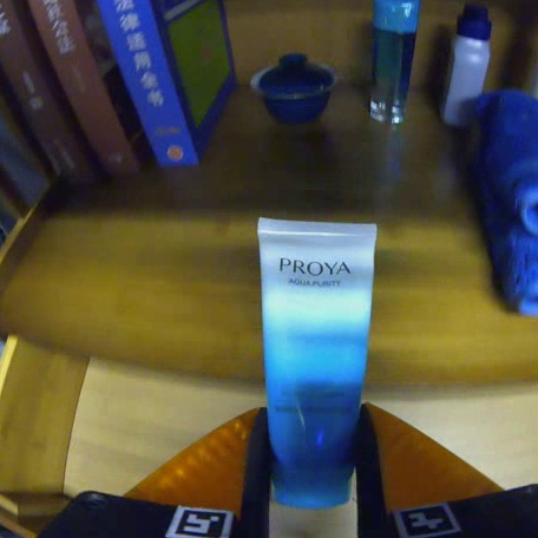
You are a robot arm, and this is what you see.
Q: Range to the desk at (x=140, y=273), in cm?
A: The desk at (x=140, y=273) sits about 23.7 centimetres away.
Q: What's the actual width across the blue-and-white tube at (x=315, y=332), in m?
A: About 0.031 metres across.
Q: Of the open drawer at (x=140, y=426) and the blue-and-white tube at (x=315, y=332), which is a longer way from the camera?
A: The open drawer is deeper.
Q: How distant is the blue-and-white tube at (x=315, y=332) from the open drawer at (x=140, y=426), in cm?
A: 26.2 centimetres or so.
